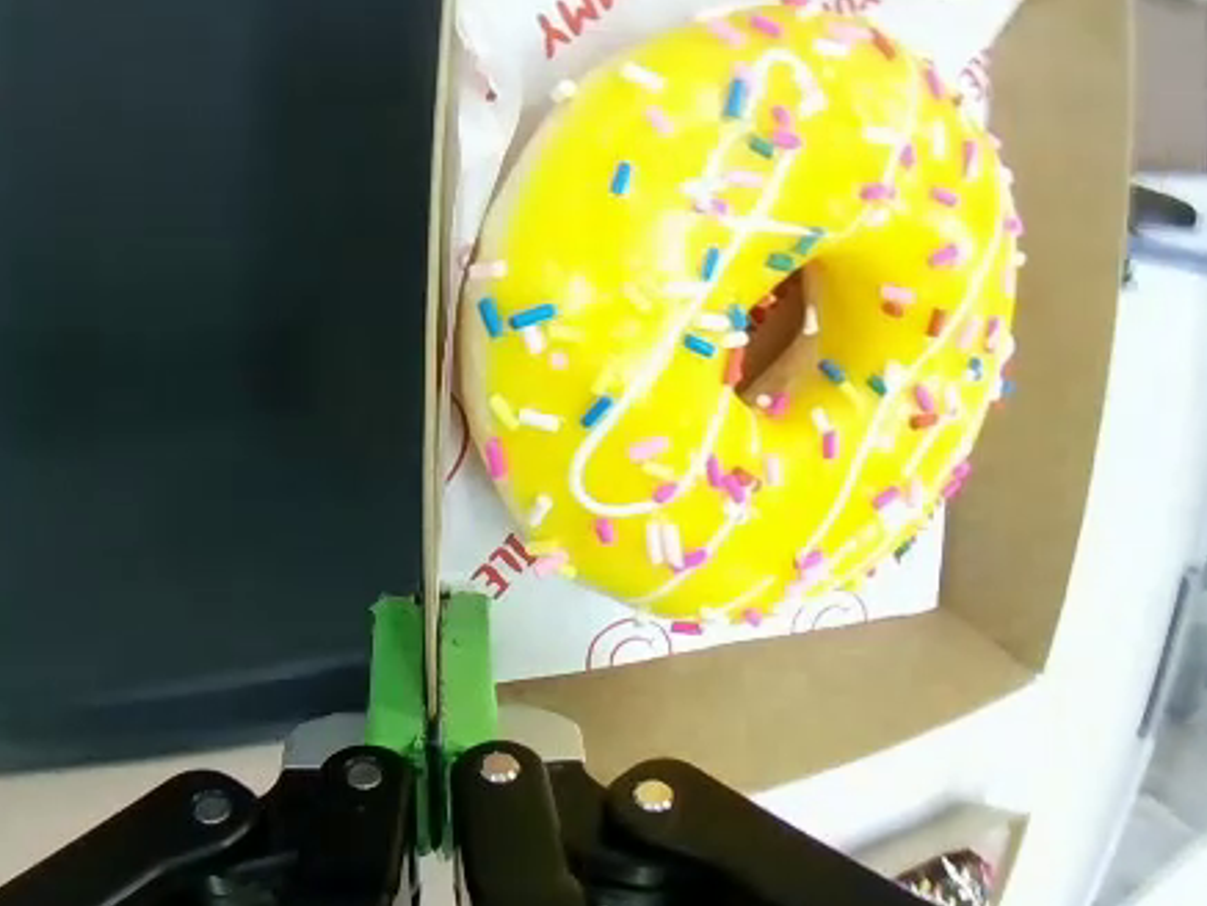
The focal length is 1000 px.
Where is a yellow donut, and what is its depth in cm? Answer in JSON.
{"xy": [769, 145], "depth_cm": 10.7}
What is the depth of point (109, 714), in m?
0.243
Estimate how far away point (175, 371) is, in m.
0.235
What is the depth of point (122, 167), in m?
0.220
